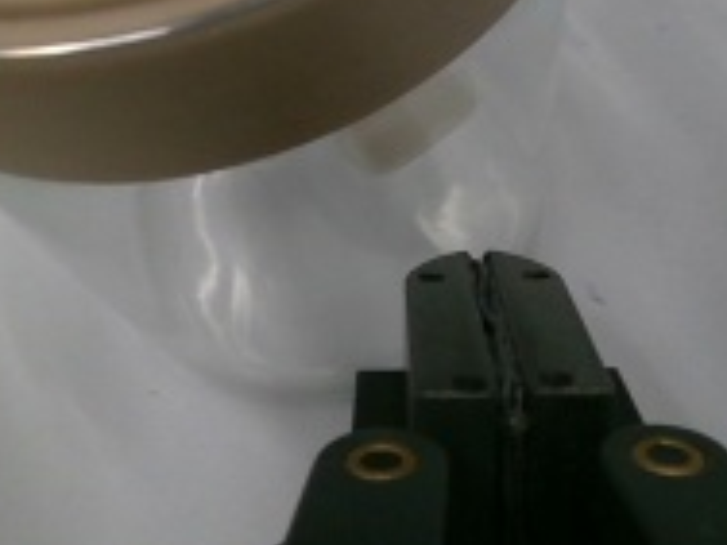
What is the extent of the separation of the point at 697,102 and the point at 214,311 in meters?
0.097

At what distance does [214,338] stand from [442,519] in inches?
3.63

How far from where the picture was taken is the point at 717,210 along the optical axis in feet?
0.475

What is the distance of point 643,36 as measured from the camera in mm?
161

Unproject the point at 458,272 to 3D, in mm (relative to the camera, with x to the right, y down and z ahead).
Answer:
(11, 0, 100)

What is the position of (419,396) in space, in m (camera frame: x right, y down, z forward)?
(0.005, 0.011, 0.076)

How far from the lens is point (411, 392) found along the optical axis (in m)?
0.077

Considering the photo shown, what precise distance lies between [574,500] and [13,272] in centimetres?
12.1

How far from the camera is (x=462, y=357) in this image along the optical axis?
0.268 feet

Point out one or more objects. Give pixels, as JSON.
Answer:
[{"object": "tan band", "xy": [168, 90]}]

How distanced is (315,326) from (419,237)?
0.023m

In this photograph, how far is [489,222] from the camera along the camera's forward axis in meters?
0.144

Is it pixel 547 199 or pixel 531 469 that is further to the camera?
pixel 547 199

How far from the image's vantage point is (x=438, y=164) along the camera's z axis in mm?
149

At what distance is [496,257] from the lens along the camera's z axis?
4.06 inches

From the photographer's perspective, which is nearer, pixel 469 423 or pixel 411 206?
pixel 469 423

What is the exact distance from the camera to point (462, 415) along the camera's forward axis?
2.98 inches

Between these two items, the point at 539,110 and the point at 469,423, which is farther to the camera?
the point at 539,110
